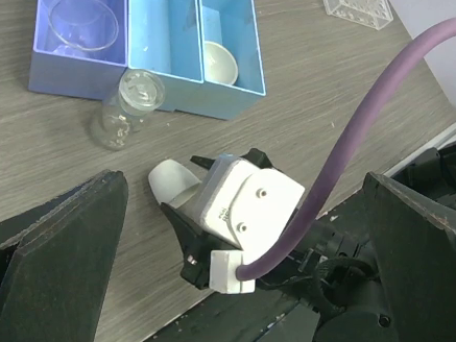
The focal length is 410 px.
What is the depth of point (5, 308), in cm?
7.5
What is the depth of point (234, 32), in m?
0.50
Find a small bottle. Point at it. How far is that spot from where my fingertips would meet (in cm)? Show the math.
Where the fingertips would meet: pixel (244, 179), depth ~ 14.9 cm
Small bottle: pixel (138, 96), depth ~ 33.3 cm
Forward = object depth - fingertip depth = 33.3 - 14.9 = 18.4 cm
Right of the fingertips ~ -9.0 cm
Down from the fingertips ~ -4.5 cm
Straight-line distance = sqrt(forward**2 + right**2 + down**2) = sqrt(18.4**2 + (-9.0)**2 + (-4.5)**2) = 21.0 cm
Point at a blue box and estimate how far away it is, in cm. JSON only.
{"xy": [91, 75], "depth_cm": 35.9}
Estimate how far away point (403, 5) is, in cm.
85.0
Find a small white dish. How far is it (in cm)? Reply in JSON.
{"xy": [221, 69], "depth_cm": 47.5}
